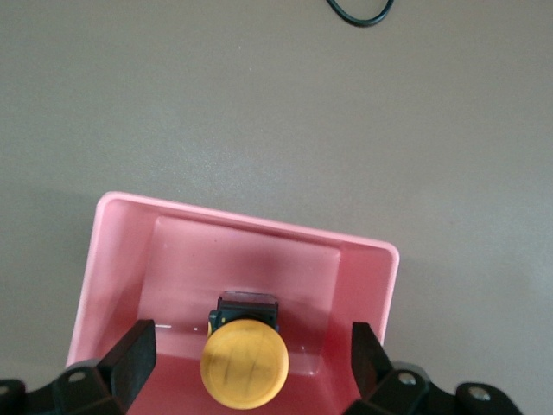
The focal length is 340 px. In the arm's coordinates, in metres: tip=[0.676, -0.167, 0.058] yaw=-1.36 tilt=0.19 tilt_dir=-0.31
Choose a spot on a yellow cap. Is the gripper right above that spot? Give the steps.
Yellow cap: at (244, 362)
Going straight down, the gripper lands at: (256, 330)
Gap right in the picture ≈ -0.006 m
Gap up in the picture ≈ -0.008 m
Picture right, in the arm's axes = (cos(yaw), sin(yaw)) = (cos(-1.36), sin(-1.36)) = (0.209, -0.978)
Picture up, in the arm's axes = (-sin(yaw), cos(yaw)) = (0.978, 0.209)
Move = gap right × picture right + gap up × picture up = -0.006 × (0.209, -0.978) + (-0.008) × (0.978, 0.209) = (-0.009, 0.004) m
Goal = tip + move = (0.676, -0.167) + (-0.009, 0.004) = (0.667, -0.163) m
Distance to move = √((-0.009)² + 0.004²) = 0.010 m
Lined up (within 0.02 m)? 0.010 < 0.02, so yes
